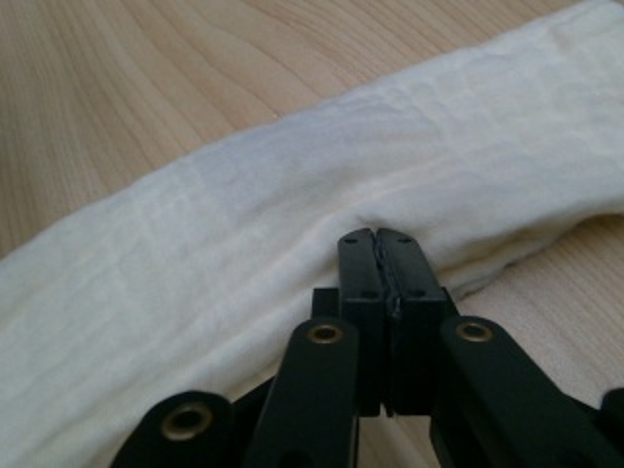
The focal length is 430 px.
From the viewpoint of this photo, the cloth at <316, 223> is 10 centimetres away.
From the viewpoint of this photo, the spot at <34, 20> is 18 centimetres away.
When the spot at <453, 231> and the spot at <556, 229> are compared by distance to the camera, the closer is the spot at <453, 231>.
